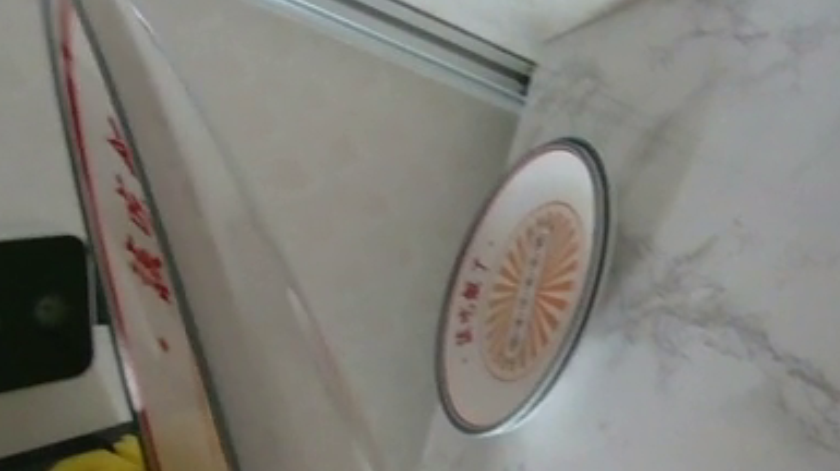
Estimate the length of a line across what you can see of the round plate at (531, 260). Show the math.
Real span: about 19.6 cm
Edge pixels: (472, 432), (575, 140)
Span in pixels = sqrt((575 - 472)^2 + (432 - 140)^2) = 310 px
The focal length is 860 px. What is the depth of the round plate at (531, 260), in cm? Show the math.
Depth = focal length * real span / span in pixels = 860 * 19.6 / 310 = 54.4 cm
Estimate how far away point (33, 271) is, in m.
0.222
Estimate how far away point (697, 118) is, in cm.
47.5
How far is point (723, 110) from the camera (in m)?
0.454
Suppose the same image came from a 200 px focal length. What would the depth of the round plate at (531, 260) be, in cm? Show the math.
Depth = focal length * real span / span in pixels = 200 * 19.6 / 310 = 12.6 cm
